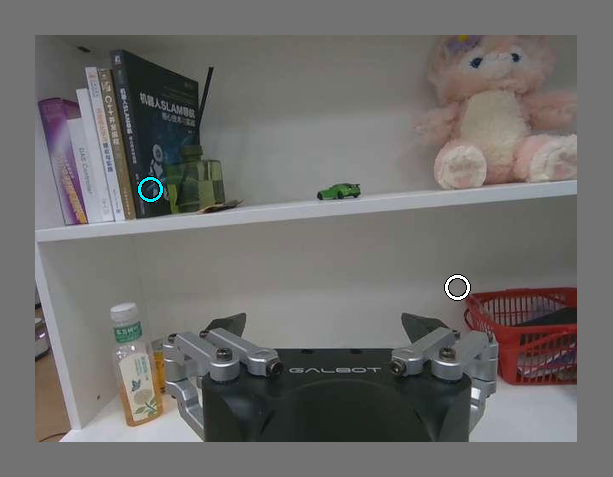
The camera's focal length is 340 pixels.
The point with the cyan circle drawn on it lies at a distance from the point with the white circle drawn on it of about 62.4 cm.
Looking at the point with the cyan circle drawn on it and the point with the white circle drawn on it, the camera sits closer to the point with the cyan circle drawn on it.
